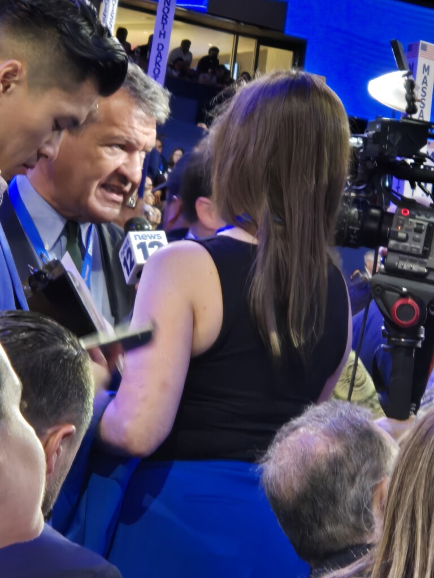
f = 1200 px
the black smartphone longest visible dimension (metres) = 0.12
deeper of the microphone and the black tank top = microphone
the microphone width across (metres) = 0.08
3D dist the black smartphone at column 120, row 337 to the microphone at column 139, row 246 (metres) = 0.80
